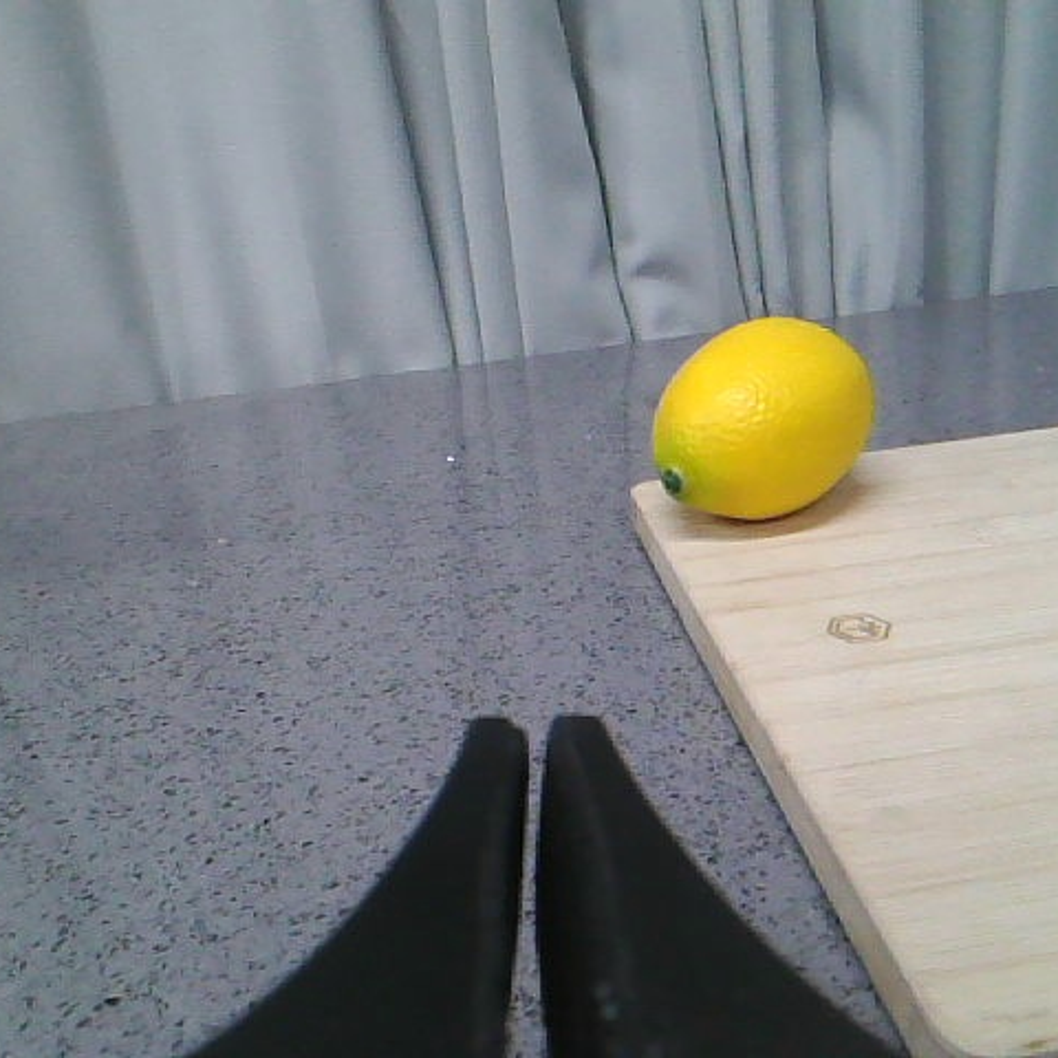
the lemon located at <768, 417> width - 7.5 centimetres
